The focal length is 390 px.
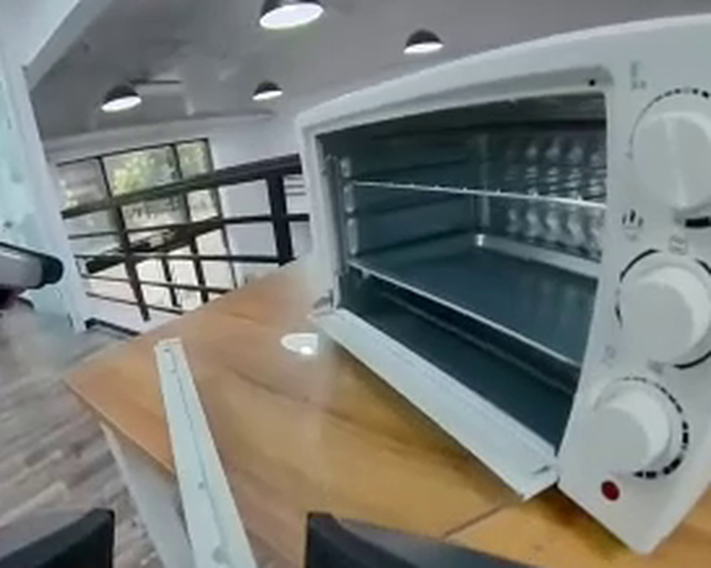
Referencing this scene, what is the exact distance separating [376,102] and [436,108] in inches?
2.60

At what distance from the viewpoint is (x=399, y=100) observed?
29.7 cm

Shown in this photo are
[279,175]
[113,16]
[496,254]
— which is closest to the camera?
[496,254]

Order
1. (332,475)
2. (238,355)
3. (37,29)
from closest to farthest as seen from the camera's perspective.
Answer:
(332,475)
(238,355)
(37,29)

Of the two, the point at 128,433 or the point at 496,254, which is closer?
the point at 128,433

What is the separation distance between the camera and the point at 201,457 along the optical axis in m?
0.239

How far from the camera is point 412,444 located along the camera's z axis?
312 millimetres

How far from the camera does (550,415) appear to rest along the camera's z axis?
28.9 cm

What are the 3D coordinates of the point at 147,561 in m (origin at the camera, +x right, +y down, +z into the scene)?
(-0.564, 0.840, 0.881)

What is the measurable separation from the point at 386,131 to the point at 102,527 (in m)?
0.412

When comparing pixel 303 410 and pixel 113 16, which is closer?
pixel 303 410

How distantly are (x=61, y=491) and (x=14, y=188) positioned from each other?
2.717 meters

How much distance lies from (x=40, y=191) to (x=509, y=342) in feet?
10.975

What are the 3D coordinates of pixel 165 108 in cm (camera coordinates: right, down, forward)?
(-267.5, -273.9, 516.7)

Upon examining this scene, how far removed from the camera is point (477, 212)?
22.24 inches

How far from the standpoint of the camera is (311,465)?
11.42 inches

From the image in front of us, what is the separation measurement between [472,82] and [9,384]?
2904 mm

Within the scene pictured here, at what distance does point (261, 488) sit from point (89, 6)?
2.788 metres

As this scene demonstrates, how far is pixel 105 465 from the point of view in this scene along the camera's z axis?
1.256 meters

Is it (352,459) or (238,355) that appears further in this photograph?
(238,355)

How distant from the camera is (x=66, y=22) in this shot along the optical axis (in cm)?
180.4

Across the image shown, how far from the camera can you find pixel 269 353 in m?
0.469

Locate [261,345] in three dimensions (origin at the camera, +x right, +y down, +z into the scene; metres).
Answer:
(-0.118, 0.079, 0.490)
